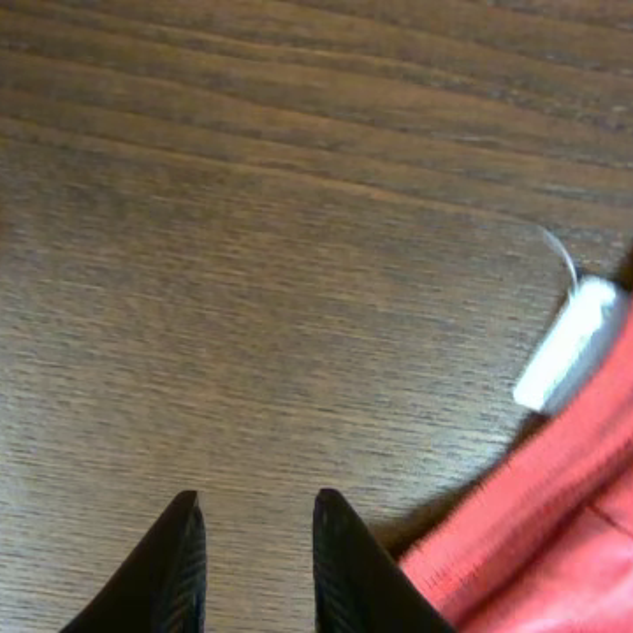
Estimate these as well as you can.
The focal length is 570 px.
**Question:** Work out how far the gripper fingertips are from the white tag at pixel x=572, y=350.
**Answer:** About 8.5 cm from the white tag at pixel x=572, y=350.

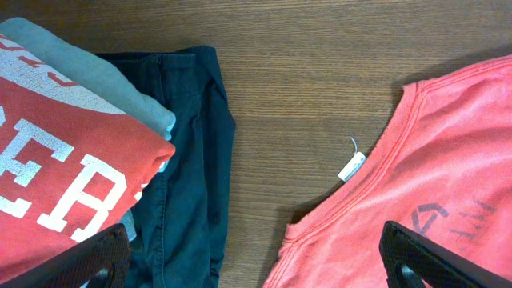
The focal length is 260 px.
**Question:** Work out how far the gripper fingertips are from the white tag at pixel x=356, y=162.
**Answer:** About 19.6 cm from the white tag at pixel x=356, y=162.

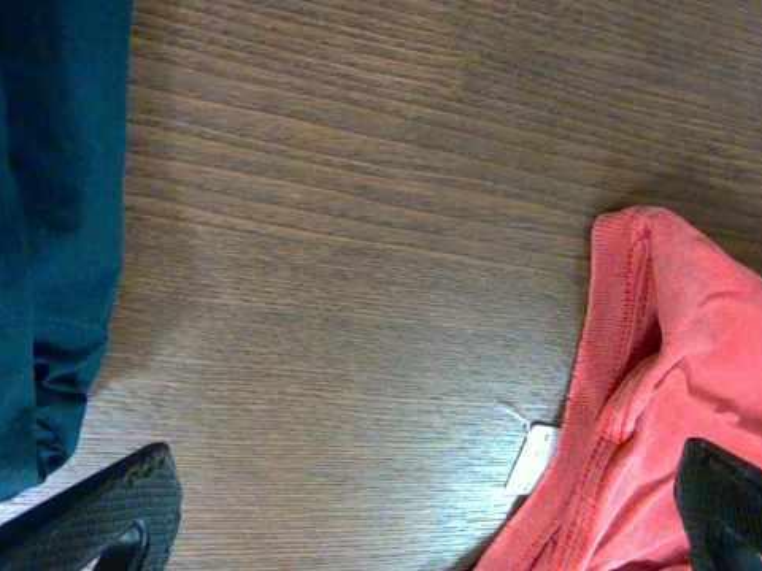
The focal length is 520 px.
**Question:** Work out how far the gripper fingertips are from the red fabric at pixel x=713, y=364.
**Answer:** About 14.5 cm from the red fabric at pixel x=713, y=364.

